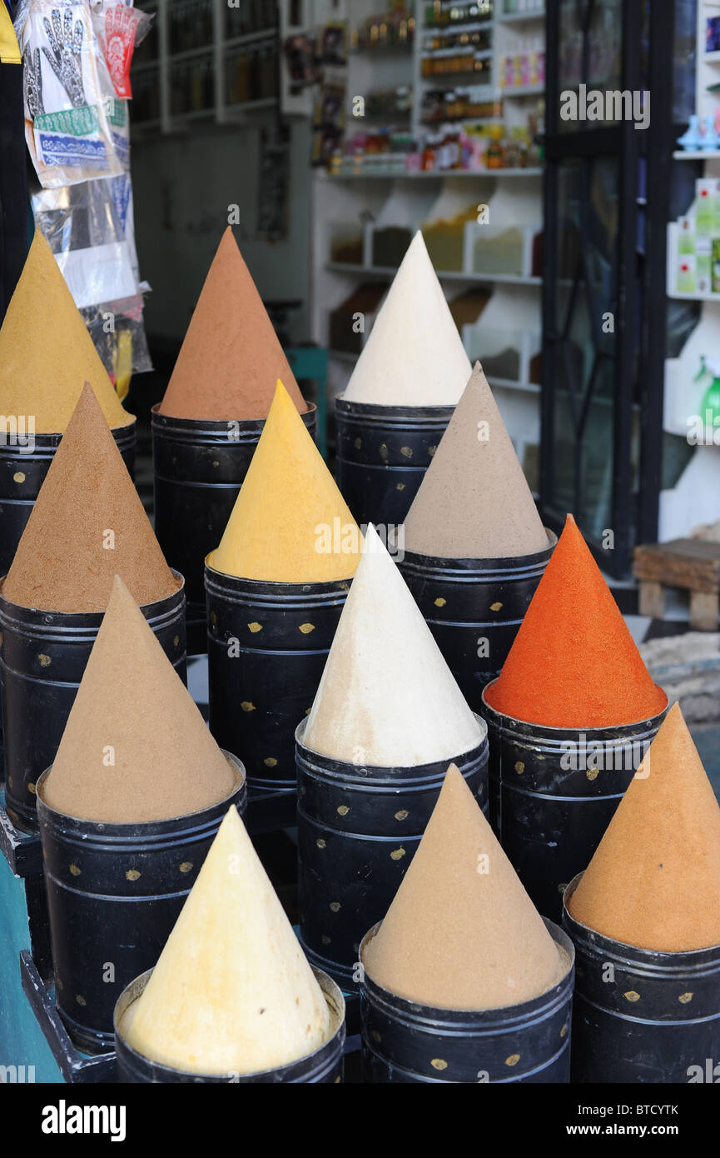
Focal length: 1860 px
<question>What's the range from the camera to the black metal bucket near 116,901? No need to be exact. Reply in plain English.</question>
<answer>The camera is 2.5 meters from the black metal bucket near 116,901.</answer>
<question>Please determine how far apart the black metal bucket near 116,901 and the spot at 647,974 are. No need to be exact. Reply in plain English.</question>
<answer>That's roughly 0.7 meters.</answer>
<question>Need the farther of the spot at 280,476 and the spot at 647,974 from the camera. Reply in plain English.</question>
<answer>It would be the spot at 280,476.</answer>
<question>Is the yellow spice cone near 230,974 more distant from the camera than 1 meter? Answer yes or no.</question>
<answer>Yes</answer>
<question>What is the direct line distance between the yellow spice cone near 230,974 and the spot at 360,787? No need to be exact. Reply in plain English.</question>
<answer>Just about 0.4 meters.</answer>
